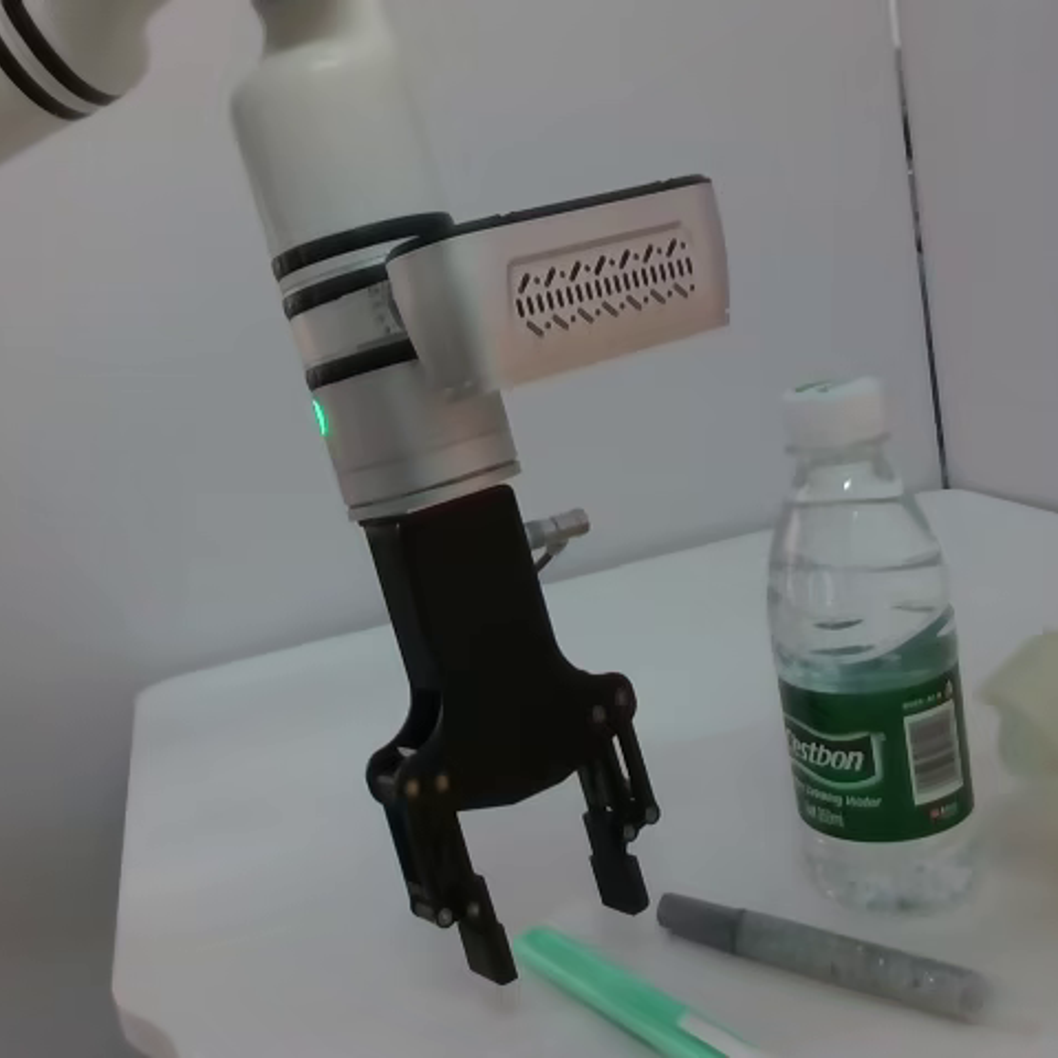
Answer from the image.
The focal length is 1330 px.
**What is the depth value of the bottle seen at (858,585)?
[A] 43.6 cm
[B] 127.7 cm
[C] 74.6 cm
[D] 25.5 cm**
[A]

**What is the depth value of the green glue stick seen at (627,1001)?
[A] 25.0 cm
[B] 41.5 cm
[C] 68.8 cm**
[B]

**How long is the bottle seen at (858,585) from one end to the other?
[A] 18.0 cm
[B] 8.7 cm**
[A]

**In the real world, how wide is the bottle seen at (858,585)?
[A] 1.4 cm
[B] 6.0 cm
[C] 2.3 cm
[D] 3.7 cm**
[B]

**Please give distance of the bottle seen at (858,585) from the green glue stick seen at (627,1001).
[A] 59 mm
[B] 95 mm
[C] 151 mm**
[C]

